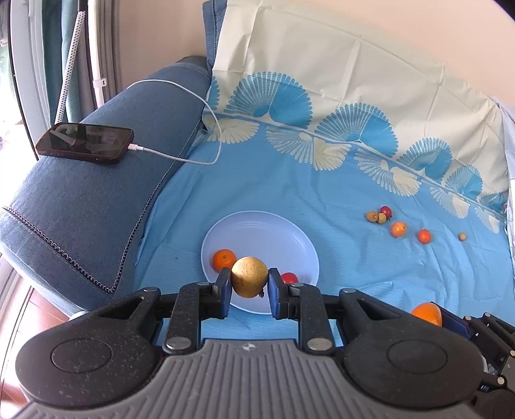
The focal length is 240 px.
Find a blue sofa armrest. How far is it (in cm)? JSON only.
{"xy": [96, 200], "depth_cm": 25.6}
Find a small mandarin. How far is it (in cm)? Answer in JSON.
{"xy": [223, 259], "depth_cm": 35.1}
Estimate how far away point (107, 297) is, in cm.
25.4
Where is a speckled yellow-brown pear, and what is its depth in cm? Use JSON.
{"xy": [249, 276], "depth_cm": 13.0}
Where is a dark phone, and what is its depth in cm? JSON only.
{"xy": [85, 142], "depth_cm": 27.1}
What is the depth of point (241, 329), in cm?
30.8
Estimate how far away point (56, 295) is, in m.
0.204
